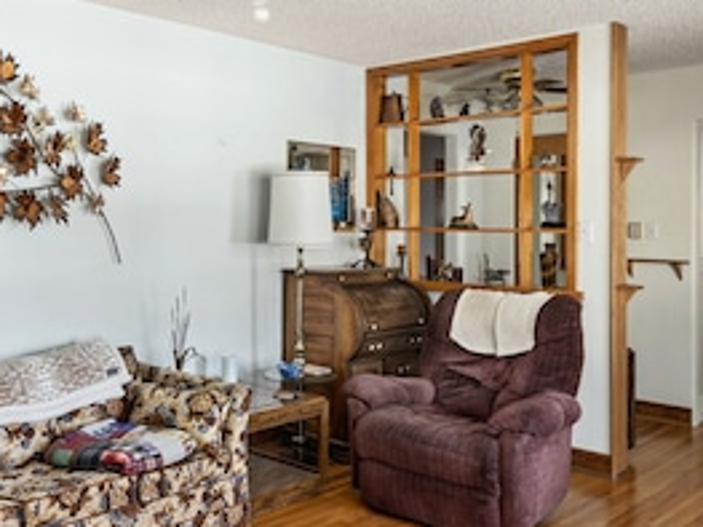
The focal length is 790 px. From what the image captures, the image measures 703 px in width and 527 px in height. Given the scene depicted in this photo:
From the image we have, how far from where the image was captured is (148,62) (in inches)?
156

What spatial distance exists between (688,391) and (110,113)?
14.3 ft

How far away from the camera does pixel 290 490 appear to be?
12.7ft

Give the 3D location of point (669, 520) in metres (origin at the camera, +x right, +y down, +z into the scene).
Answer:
(1.37, 1.15, 4.09)

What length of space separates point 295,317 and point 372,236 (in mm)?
963

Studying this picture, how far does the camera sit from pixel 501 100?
5381 mm

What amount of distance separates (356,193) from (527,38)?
4.57ft

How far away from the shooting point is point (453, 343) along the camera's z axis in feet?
14.4

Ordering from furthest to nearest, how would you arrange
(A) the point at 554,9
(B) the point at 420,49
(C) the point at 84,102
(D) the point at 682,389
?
(D) the point at 682,389 > (B) the point at 420,49 > (A) the point at 554,9 > (C) the point at 84,102

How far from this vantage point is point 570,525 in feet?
12.9

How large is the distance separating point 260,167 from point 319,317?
950mm

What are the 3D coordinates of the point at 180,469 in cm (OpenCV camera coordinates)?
(-67, 80, 304)

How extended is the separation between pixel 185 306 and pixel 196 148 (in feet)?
2.86

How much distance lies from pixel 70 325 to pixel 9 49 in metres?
1.33

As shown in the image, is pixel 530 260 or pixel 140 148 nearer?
pixel 140 148

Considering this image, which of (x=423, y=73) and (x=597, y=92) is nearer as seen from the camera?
(x=597, y=92)

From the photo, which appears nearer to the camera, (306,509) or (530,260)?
(306,509)

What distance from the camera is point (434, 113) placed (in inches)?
210

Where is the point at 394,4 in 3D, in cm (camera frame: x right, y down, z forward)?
(18, -127, 397)

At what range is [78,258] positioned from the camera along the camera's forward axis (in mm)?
3639

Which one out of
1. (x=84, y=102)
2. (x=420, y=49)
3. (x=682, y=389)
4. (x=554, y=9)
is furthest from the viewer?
(x=682, y=389)

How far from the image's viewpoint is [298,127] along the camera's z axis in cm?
497

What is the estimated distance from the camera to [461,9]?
4145 millimetres
